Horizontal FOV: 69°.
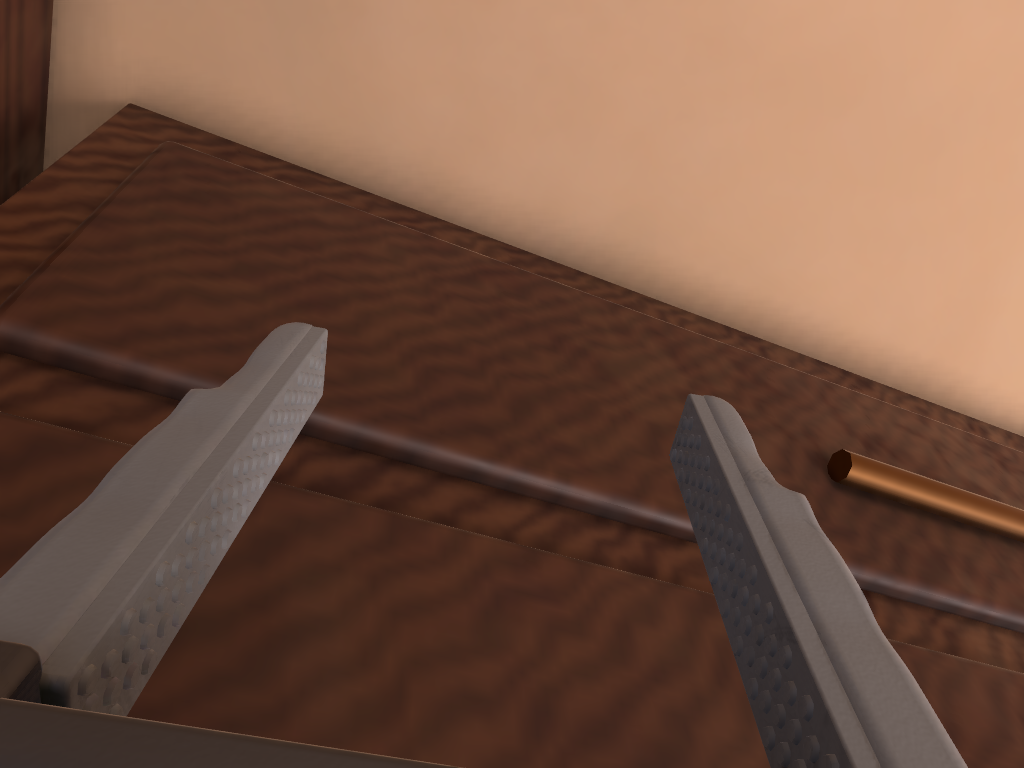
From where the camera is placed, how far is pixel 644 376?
47.7 centimetres

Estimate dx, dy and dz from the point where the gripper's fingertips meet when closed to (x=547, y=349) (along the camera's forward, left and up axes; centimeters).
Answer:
(28.5, -2.4, 2.3)

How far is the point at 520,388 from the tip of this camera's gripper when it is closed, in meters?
0.24

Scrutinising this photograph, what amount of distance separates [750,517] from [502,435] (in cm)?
25.0

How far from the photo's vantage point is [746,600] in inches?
4.51

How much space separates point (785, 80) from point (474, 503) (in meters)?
0.38

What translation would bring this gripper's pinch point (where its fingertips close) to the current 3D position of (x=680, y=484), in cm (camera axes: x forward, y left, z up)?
(-0.8, -3.8, -2.0)

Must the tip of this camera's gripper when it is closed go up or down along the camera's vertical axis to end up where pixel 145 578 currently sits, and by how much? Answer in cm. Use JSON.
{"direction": "down", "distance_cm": 2.1}

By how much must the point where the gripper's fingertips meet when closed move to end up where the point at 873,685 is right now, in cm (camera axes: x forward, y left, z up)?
(-7.8, -4.6, -3.5)

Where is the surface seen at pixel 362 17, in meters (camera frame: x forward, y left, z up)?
(0.485, 0.098, 0.240)

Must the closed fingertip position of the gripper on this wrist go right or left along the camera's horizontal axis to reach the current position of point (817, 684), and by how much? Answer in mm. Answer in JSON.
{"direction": "right", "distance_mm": 39}

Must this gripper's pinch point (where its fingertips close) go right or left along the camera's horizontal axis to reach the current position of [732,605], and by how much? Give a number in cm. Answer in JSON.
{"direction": "right", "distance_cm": 3.8}

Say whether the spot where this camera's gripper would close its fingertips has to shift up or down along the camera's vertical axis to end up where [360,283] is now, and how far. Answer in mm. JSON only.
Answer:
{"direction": "up", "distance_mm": 60}

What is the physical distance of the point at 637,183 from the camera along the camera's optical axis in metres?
0.56

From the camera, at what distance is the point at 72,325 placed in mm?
307

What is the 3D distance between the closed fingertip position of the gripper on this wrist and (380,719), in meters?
0.13

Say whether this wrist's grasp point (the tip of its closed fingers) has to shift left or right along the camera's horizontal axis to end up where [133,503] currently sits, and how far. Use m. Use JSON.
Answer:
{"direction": "left", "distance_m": 0.048}

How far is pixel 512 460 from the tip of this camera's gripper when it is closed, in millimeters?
192

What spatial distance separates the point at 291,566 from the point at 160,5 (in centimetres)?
40.3

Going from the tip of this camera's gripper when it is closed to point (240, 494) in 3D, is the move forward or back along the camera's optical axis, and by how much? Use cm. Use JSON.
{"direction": "back", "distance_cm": 5.2}
